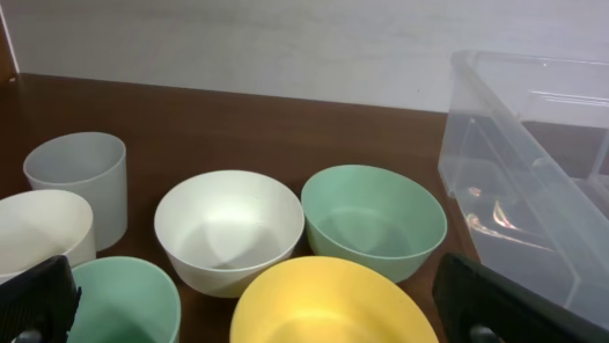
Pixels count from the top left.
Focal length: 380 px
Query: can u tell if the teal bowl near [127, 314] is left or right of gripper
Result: Left
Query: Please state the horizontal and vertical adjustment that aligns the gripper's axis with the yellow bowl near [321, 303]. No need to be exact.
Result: Right: 4 cm / down: 15 cm
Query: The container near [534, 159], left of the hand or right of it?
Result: Right
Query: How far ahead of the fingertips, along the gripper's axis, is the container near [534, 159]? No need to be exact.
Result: 14 cm
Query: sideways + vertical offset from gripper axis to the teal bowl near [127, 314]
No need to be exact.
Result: Left: 8 cm / down: 12 cm
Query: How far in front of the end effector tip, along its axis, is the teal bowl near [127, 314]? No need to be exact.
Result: 8 cm
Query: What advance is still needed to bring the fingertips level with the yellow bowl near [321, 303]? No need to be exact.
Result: 12 cm
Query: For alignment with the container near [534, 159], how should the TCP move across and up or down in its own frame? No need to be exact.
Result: Right: 17 cm / down: 4 cm
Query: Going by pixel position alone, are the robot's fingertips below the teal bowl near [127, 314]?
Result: No
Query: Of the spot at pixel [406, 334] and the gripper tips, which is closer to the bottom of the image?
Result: The spot at pixel [406, 334]
